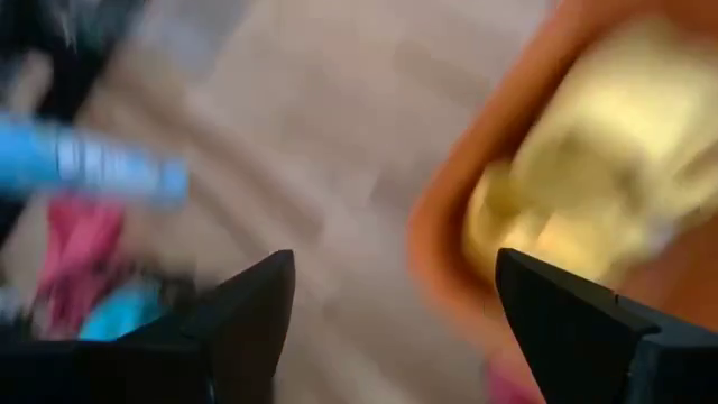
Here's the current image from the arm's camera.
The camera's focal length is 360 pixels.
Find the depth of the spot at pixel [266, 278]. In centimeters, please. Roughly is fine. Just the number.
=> 8
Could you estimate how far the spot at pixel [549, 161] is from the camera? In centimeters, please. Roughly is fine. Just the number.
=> 25
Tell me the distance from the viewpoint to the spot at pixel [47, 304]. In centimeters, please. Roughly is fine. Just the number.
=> 51
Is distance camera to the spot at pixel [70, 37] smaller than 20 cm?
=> no
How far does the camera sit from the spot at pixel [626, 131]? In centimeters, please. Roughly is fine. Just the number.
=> 22
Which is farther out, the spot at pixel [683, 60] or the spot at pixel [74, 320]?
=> spot at pixel [74, 320]
